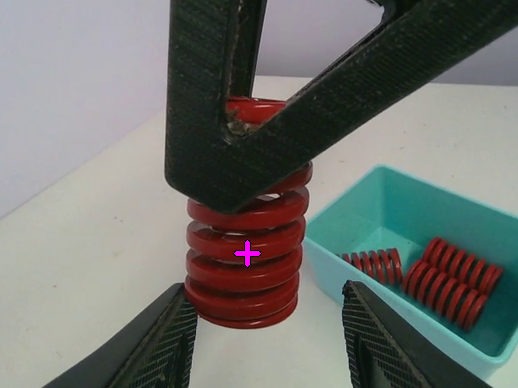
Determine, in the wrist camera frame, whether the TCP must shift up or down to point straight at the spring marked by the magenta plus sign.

Up

